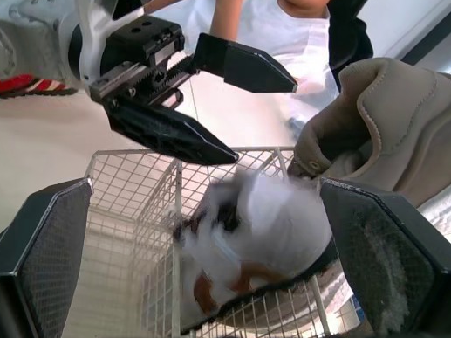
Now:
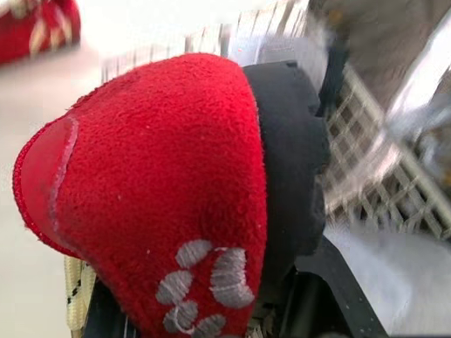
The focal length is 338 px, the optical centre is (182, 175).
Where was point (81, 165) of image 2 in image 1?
moved
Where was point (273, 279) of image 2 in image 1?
on the gripper
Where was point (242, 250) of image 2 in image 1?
moved
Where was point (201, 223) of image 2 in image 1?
moved
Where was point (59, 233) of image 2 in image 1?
on the gripper
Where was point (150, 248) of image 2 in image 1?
moved
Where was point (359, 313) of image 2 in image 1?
on the gripper
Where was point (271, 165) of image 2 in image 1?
moved
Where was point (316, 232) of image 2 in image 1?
on the gripper
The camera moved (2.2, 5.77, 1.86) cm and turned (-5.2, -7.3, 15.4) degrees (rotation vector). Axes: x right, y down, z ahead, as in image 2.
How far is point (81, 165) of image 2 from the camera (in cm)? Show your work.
Same point in image 1: it moved, so can't triangulate
Depth by eye ≈ 5.7 cm
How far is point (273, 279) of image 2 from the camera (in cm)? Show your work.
Same point in image 1: it moves with the camera, so can't triangulate
Depth by eye ≈ 6.2 cm
